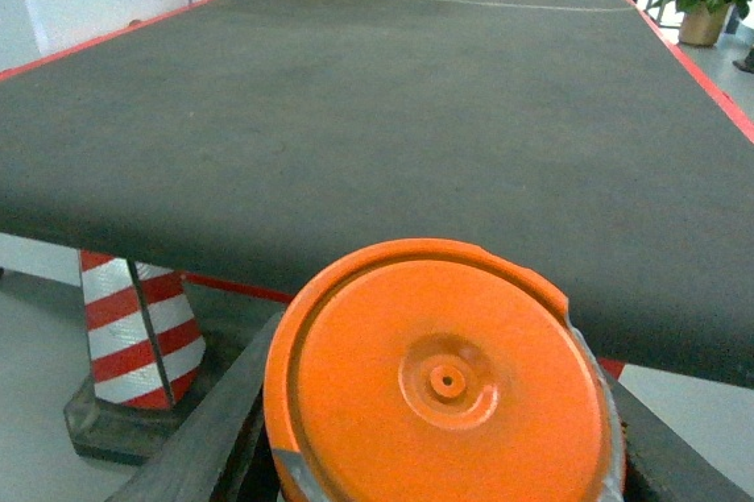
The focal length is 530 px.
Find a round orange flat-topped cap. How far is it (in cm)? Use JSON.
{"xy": [433, 381], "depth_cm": 6.6}
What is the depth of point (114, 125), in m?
0.805
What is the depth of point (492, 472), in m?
0.061
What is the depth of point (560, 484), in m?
0.068
